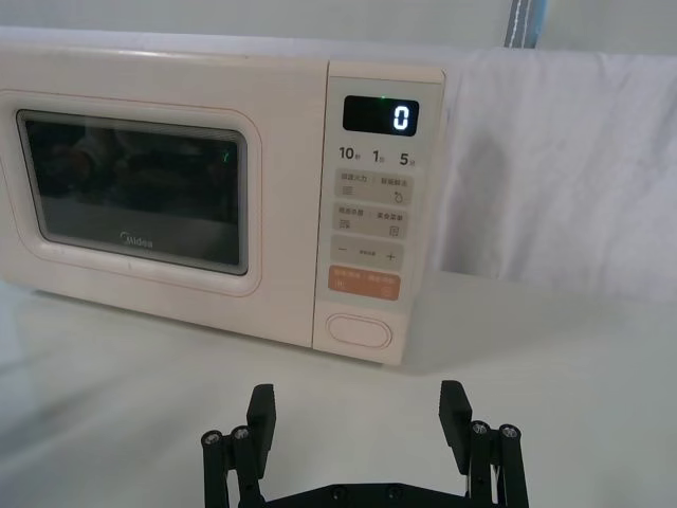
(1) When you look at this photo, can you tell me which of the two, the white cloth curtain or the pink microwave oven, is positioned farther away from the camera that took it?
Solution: It's the white cloth curtain.
